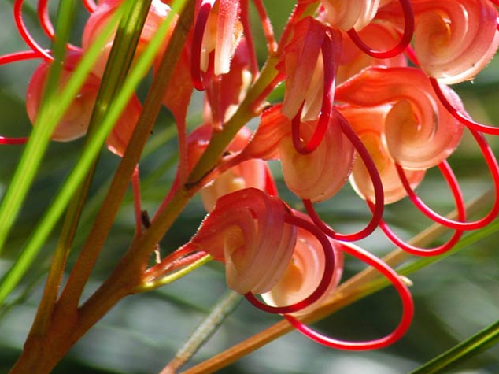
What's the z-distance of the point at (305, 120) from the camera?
19.1 cm
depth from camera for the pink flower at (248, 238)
19.1 cm
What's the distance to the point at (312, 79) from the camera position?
18.5 cm
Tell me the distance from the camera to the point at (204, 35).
18.8 cm
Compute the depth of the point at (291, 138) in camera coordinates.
19.3 cm
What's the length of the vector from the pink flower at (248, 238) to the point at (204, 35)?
2.2 cm
